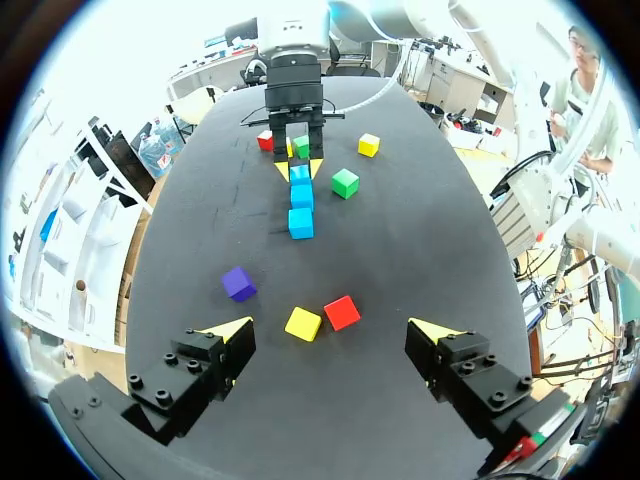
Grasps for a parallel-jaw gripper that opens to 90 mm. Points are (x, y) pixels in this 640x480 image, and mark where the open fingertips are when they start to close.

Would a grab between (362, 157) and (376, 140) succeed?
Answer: Yes

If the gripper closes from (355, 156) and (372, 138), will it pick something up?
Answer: Yes

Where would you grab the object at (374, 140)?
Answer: [[356, 144], [382, 153]]

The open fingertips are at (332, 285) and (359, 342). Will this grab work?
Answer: Yes

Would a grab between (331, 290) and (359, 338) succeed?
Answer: Yes

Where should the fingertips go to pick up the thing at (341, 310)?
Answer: [[340, 280], [342, 350]]

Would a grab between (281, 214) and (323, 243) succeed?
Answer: Yes

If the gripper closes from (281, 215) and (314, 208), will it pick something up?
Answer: No

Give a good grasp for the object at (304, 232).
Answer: [[284, 228], [321, 225]]

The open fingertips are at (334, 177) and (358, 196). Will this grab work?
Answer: Yes

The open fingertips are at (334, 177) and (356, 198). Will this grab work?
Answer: Yes

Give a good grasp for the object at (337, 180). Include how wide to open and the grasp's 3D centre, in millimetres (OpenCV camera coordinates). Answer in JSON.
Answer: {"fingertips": [[326, 199], [361, 176]], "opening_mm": 76, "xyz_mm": [24, -90, 325]}

